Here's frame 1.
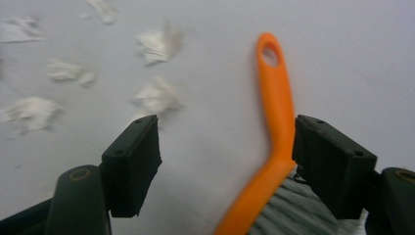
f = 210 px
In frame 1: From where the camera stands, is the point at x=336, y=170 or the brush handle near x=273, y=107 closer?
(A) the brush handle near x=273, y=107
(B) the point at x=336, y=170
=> (B) the point at x=336, y=170
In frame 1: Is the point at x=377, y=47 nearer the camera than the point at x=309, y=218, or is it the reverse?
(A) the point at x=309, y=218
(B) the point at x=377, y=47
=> (A) the point at x=309, y=218
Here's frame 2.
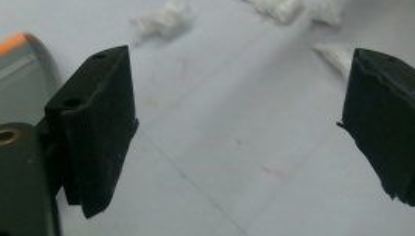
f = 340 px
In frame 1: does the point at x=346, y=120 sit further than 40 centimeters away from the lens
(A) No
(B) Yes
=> (A) No
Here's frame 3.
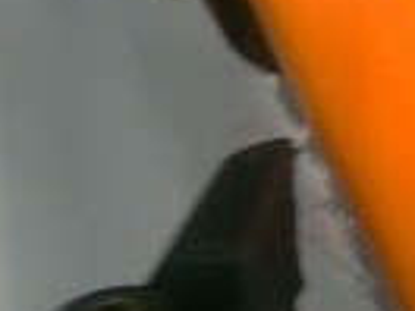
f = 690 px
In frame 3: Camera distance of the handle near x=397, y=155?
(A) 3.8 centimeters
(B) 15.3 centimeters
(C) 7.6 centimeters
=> (C) 7.6 centimeters
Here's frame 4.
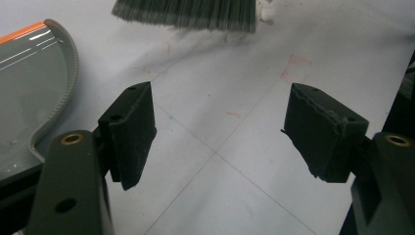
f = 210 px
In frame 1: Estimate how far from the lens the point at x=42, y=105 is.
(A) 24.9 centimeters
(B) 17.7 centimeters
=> (B) 17.7 centimeters
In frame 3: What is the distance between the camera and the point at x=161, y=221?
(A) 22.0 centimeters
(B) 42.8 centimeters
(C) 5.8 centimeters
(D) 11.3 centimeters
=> (A) 22.0 centimeters
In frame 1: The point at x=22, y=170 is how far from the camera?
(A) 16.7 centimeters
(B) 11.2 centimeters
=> (A) 16.7 centimeters
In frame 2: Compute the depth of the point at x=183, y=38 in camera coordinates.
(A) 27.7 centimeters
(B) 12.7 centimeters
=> (A) 27.7 centimeters
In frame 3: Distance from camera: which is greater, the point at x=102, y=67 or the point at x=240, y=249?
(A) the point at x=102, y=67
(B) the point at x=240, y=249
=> (A) the point at x=102, y=67
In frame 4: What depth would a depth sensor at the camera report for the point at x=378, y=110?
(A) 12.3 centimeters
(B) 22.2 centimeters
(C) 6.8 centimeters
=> (B) 22.2 centimeters
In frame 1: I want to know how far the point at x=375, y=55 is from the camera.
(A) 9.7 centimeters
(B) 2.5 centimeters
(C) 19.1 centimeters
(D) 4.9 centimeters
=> (C) 19.1 centimeters
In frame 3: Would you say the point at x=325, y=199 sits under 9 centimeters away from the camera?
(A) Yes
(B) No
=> (B) No
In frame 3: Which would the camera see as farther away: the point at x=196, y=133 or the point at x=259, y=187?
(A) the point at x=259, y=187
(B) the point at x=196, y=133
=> (B) the point at x=196, y=133
